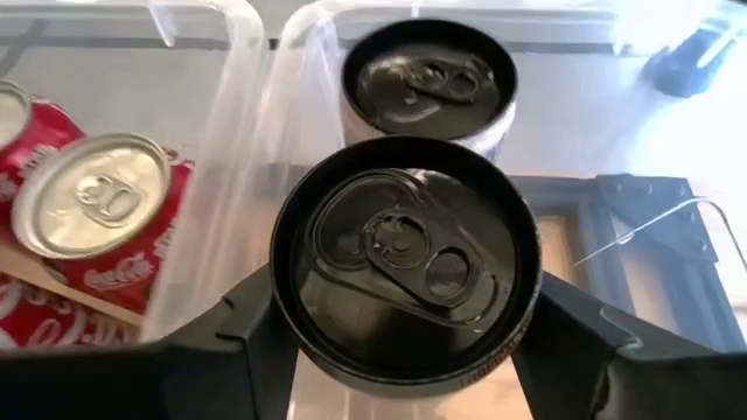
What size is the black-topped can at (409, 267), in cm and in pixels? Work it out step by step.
Actual size: about 5.6 cm
Edges: (271, 267), (539, 267)
Size in the image = 539 - 271 = 268 px
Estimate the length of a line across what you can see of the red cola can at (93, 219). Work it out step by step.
Actual size: about 6.4 cm
Edges: (69, 283), (127, 133)
Size in the image = sqrt((127 - 69)^2 + (283 - 133)^2) = 161 px
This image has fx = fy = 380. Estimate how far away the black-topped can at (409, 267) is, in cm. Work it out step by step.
Distance = focal length * actual size / size in the image = 380 * 5.6 / 268 = 7.9 cm
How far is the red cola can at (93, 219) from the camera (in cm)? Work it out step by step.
Distance = focal length * actual size / size in the image = 380 * 6.4 / 161 = 15.1 cm
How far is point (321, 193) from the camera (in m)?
0.092
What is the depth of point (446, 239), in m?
0.083
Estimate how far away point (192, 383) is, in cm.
4.0
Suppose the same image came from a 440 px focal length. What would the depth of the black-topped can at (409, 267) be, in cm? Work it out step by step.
Distance = focal length * actual size / size in the image = 440 * 5.6 / 268 = 9.2 cm
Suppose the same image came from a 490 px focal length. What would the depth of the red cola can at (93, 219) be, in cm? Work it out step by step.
Distance = focal length * actual size / size in the image = 490 * 6.4 / 161 = 19.5 cm
